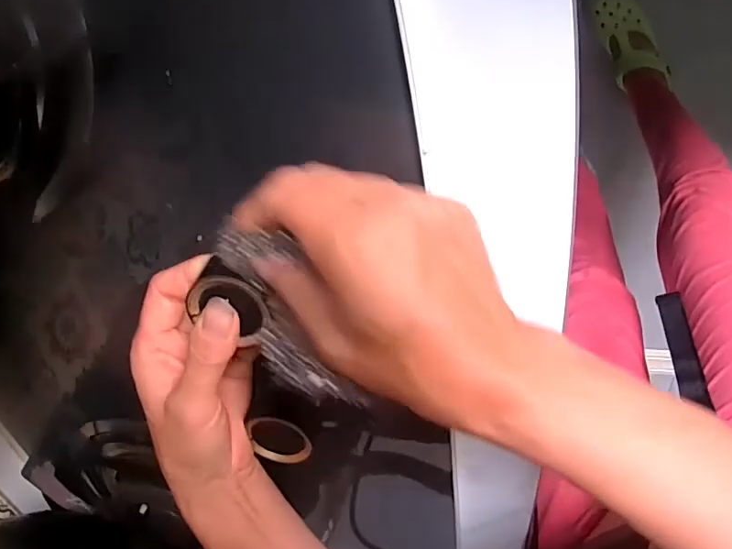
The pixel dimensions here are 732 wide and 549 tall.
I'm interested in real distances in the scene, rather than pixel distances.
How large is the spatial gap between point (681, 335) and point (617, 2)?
62.6 cm

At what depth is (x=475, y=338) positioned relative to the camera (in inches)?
7.49

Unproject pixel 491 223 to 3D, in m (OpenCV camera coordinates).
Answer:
(0.058, -0.024, 0.255)

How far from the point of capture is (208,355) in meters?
0.25

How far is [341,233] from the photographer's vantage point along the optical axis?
18.6 cm

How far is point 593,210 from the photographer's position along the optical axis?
2.695 ft

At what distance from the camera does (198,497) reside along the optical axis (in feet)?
0.91

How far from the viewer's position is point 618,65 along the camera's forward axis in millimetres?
806

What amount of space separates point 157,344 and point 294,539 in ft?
0.46

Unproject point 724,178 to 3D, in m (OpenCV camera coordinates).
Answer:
(0.412, -0.128, 0.553)

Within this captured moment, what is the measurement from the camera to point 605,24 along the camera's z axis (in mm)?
774

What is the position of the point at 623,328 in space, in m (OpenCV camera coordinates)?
(0.292, 0.051, 0.592)

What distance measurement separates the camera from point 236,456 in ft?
0.96

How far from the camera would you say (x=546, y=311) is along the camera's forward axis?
0.885ft
